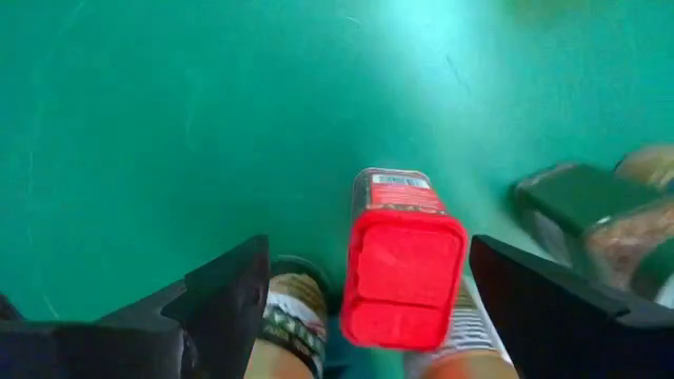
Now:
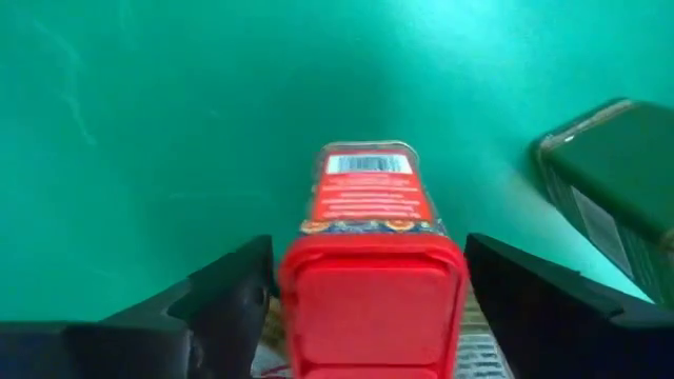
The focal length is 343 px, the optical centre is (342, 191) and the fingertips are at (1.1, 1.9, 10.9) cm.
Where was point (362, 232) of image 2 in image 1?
[406, 211]
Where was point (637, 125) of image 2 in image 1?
[578, 177]
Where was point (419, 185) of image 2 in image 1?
[436, 195]
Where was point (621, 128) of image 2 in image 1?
[568, 178]
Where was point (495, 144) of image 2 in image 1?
[485, 185]
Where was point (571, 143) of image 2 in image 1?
[536, 185]
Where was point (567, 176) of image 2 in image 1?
[533, 204]
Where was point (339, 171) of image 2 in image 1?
[381, 182]
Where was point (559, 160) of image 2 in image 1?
[528, 195]
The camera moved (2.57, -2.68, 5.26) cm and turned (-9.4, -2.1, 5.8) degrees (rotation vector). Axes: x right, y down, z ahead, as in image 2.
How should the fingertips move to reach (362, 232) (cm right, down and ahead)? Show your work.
Same point in image 1: (406, 211)
Lens distortion: small
Corrected for the turn = (406, 211) rotated by (9.4, 2.1, -5.8) degrees = (418, 147)
Parallax in y = 147 - 232 = -85 px
Pixels from centre = 147 - 191 = -44 px
Depth = (focal length * move down - pixels from centre * move ahead) / parallax = (343 * (-2.68) - (-44) * 5.26) / (-85) = (-919.24 - (-231.44)) / (-85) = -687.8 / (-85) = 8.1 cm
Right of the camera = (x - centre x) * depth / focal length = (362 - 342) * 8.1 / 343 = 0.5 cm
Down from the camera = (y - centre y) * depth / focal length = (232 - 191) * 8.1 / 343 = 1.0 cm
From the fingertips = (right, down, depth) - fingertips = (0.5, 1.0, 8.1) - (1.1, 1.9, 10.9) = (-0.6, -0.9, -2.8) cm
Between the fingers? no
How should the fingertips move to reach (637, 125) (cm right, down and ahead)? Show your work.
Same point in image 1: (578, 177)
Lens distortion: small
Corrected for the turn = (578, 177) rotated by (9.4, 2.1, -5.8) degrees = (598, 93)
Parallax in x = 598 - 637 = -39 px
Pixels from centre = 598 - 342 = 256 px
Depth = (focal length * move right - pixels from centre * move ahead) / parallax = (343 * 2.57 - 256 * 5.26) / (-39) = (881.51 - 1346.56) / (-39) = -465.05 / (-39) = 11.9 cm
Right of the camera ~ 10.4 cm
Down from the camera ~ -2.3 cm
From the fingertips = (right, down, depth) - fingertips = (10.4, -2.3, 11.9) - (1.1, 1.9, 10.9) = (9.3, -4.2, 1.0) cm
Between the fingers? no
